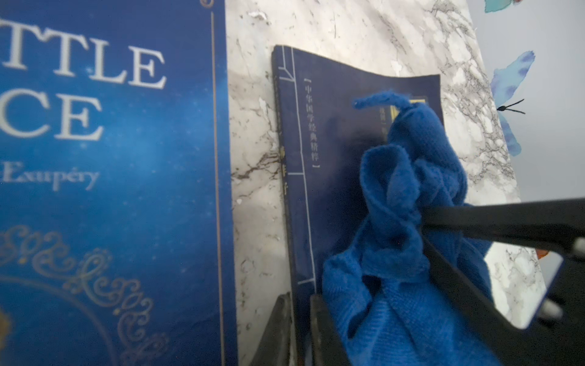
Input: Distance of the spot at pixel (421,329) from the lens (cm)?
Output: 8.2 centimetres
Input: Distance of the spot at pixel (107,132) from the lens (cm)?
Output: 7.1 centimetres
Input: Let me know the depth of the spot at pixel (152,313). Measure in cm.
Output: 6.7 centimetres
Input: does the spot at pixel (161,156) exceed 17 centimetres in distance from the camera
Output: Nope
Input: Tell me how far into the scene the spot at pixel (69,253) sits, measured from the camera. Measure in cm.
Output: 6.2 centimetres
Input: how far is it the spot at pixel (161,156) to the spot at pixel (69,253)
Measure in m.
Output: 0.038 metres
